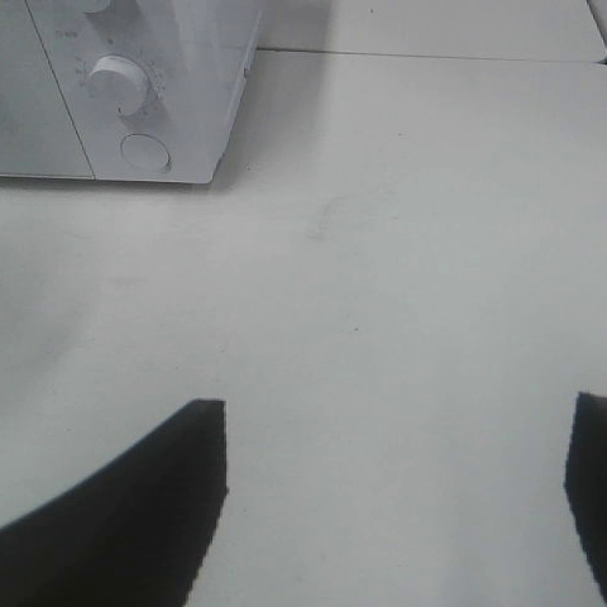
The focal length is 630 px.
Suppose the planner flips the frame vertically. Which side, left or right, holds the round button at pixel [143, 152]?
left
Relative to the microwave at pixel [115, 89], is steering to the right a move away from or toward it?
away from
